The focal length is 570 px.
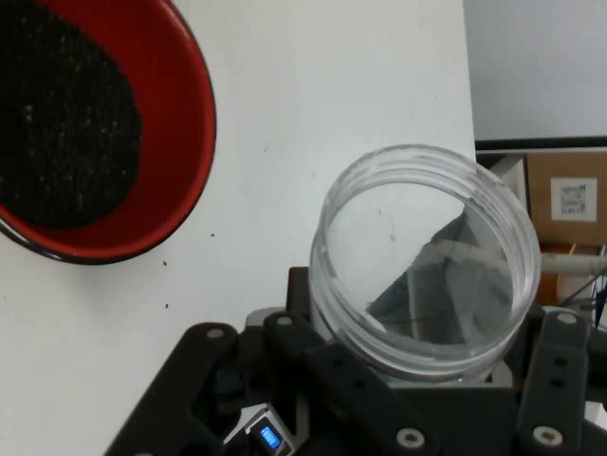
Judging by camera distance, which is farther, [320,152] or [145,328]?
[320,152]

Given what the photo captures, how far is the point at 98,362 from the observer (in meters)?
0.36

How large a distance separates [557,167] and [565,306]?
0.32m

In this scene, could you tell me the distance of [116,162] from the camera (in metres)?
0.33

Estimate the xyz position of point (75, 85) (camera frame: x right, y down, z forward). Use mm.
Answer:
(-121, -75, 306)

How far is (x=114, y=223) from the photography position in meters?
0.33

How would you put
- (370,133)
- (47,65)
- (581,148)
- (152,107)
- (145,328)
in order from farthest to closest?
(581,148)
(370,133)
(145,328)
(152,107)
(47,65)

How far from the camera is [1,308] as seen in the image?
1.033 ft

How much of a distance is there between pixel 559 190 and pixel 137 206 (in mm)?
1230

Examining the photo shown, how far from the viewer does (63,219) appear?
0.30 m

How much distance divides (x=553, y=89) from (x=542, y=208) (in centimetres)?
35.1

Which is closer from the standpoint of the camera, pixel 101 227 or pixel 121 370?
pixel 101 227

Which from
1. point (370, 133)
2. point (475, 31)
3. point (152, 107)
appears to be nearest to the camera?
point (152, 107)

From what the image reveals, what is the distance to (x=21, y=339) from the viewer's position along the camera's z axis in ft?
1.06

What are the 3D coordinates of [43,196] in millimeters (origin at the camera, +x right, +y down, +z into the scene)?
(-131, -16, 289)

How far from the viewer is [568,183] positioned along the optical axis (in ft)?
4.37

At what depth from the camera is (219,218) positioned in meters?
0.44

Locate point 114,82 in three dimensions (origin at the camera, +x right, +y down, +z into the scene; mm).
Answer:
(-112, -85, 339)

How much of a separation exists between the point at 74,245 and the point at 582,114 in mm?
1091

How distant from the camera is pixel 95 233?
318 mm

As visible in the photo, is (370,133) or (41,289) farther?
(370,133)

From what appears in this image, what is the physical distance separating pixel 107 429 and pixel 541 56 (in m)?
1.06

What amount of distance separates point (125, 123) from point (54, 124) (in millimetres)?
57
